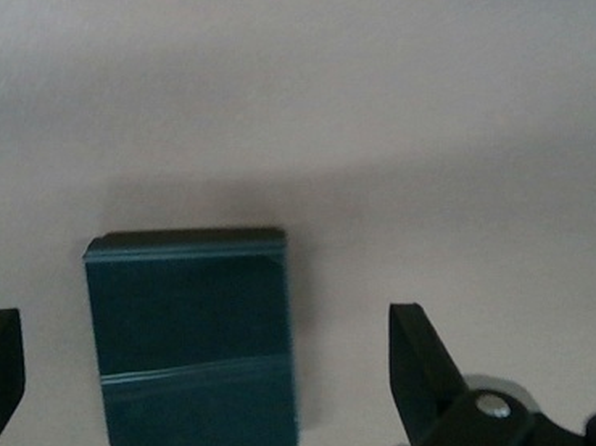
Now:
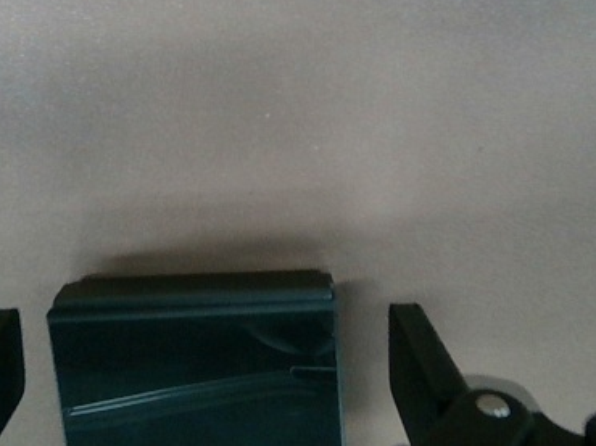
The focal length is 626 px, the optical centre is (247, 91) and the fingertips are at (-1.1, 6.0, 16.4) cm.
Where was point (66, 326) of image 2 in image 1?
[100, 264]
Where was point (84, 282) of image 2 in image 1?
[110, 236]
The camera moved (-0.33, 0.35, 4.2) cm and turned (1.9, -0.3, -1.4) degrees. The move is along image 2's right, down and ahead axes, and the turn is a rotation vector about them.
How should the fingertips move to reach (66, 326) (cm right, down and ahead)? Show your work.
In image 1: (100, 264)
Lens distortion: small
With the camera's turn undone = (100, 264) rotated by (-1.9, 0.3, 1.4) degrees = (98, 283)
Shift in y = 283 − 326 = -43 px
Pixels from centre = 283 − 91 = 192 px
Depth = (focal length × move down − pixels from centre × move ahead) / shift = (626 × 0.35 − 192 × 4.2) / (-43) = (219.1 − 806.4) / (-43) = -587.3 / (-43) = 13.7 cm
Right of the camera = (x − centre x) × depth / focal length = (66 − 247) × 13.7 / 626 = -4.0 cm
Down from the camera = (y − centre y) × depth / focal length = (326 − 91) × 13.7 / 626 = 5.1 cm
Offset = (right, down, depth) − fingertips = (-4.0, 5.1, 13.7) − (-1.1, 6.0, 16.4) = (-2.9, -0.9, -2.7) cm
Between the fingers? maybe
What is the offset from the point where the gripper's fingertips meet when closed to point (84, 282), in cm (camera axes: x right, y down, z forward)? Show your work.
In image 1: (110, 236)
Lens distortion: small
With the camera's turn undone = (110, 236) rotated by (-1.9, 0.3, 1.4) degrees = (109, 254)
Shift in y = 254 − 282 = -28 px
Pixels from centre = 254 − 91 = 163 px
Depth = (focal length × move down − pixels from centre × move ahead) / shift = (626 × 0.35 − 163 × 4.2) / (-28) = (219.1 − 684.6) / (-28) = -465.5 / (-28) = 16.6 cm
Right of the camera = (x − centre x) × depth / focal length = (84 − 247) × 16.6 / 626 = -4.3 cm
Down from the camera = (y − centre y) × depth / focal length = (282 − 91) × 16.6 / 626 = 5.1 cm
Offset = (right, down, depth) − fingertips = (-4.3, 5.1, 16.6) − (-1.1, 6.0, 16.4) = (-3.2, -0.9, 0.2) cm
Between the fingers? maybe
